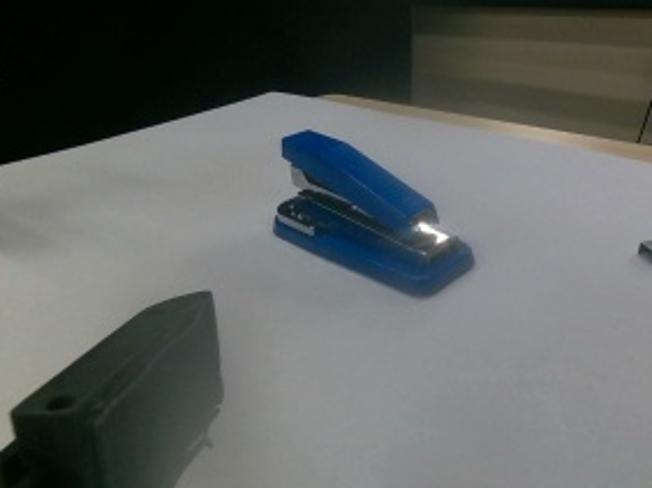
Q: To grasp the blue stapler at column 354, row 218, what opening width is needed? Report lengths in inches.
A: Approximately 2.2 inches.
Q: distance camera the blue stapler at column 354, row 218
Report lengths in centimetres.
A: 29.3 centimetres.
